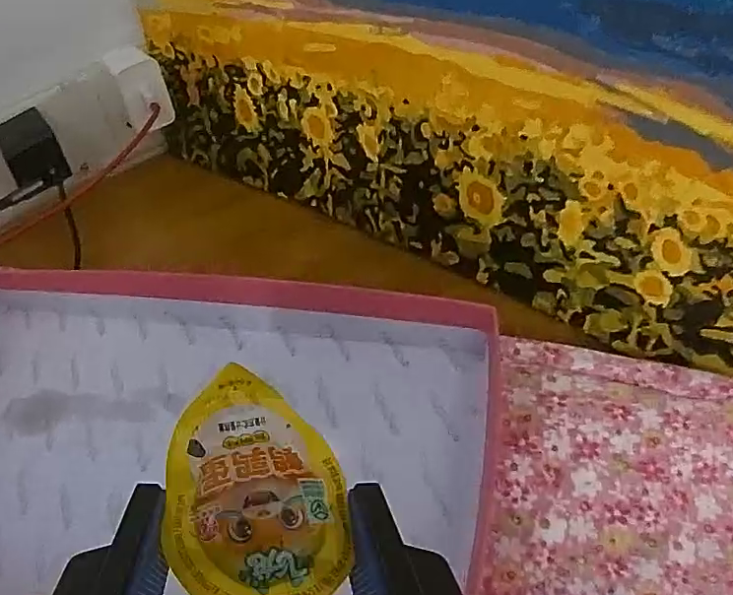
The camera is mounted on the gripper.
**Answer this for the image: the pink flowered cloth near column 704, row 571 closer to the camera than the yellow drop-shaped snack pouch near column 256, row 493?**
Nope.

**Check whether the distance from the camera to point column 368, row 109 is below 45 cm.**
Yep.

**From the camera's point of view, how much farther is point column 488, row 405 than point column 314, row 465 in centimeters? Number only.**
12.9

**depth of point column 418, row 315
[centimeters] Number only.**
26.7

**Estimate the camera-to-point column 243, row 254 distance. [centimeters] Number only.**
38.3

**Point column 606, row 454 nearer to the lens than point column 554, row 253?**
Yep.

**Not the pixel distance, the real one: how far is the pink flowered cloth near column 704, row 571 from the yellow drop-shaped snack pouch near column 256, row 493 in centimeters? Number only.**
20.5

